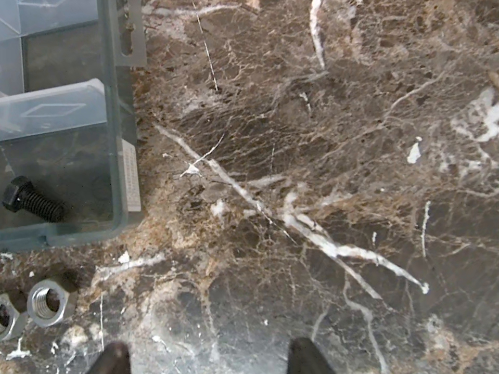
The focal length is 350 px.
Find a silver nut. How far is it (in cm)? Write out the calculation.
Position in the image: (52, 297)
Opposite edges: (27, 309), (77, 293)
Span in the image = sqrt((77 - 27)^2 + (309 - 293)^2) = 52 px
Physical span ≈ 2.8 cm
Depth = focal length * physical span / span in the image = 350 * 2.8 / 52 = 18.8 cm
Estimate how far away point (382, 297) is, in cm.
18.7
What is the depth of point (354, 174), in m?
0.197
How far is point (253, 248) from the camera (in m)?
0.198
